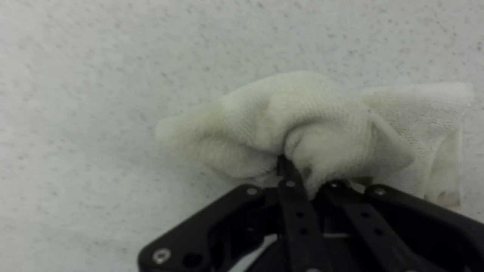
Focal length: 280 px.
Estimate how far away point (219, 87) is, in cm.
16.1
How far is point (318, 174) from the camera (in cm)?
13.5
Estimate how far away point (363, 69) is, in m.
0.16
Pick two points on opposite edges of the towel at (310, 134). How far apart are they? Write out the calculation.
Real size ≈ 18.1 cm
Endpoints: (158, 123), (460, 145)
Apparent size = sqrt((460 - 158)^2 + (145 - 123)^2) = 303 px
